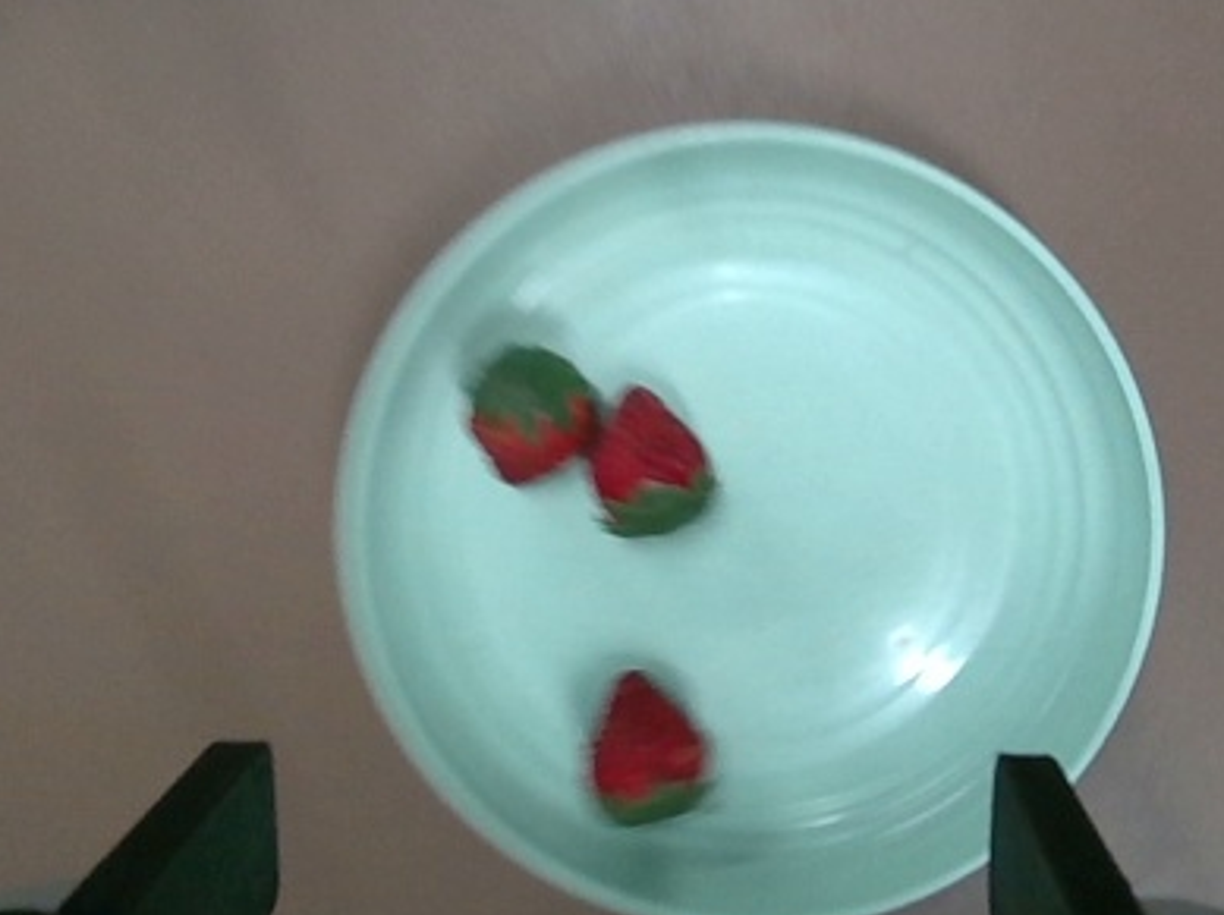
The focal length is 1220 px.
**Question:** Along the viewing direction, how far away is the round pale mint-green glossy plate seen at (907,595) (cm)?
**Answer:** Close to 31.8 cm.

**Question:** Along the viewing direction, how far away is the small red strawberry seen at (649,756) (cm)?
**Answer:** Close to 30.2 cm.

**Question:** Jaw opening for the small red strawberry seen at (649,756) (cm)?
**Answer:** I'd estimate 2.8 cm.

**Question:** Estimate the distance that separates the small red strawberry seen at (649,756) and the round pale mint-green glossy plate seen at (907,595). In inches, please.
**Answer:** Approximately 3.1 in.

